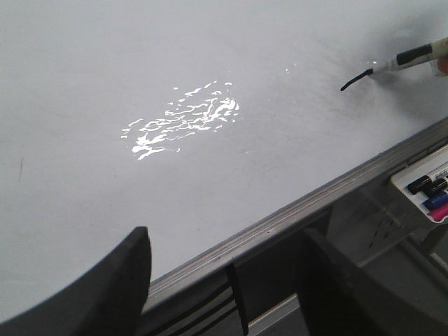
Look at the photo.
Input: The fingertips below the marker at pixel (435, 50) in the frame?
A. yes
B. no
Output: A
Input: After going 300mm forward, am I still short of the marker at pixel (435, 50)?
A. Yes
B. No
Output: B
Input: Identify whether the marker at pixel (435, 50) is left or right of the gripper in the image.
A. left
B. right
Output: B
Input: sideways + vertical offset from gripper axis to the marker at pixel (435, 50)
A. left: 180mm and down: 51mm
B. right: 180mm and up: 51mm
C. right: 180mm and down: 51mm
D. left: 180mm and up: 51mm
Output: B
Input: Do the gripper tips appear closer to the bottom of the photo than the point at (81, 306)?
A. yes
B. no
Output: B
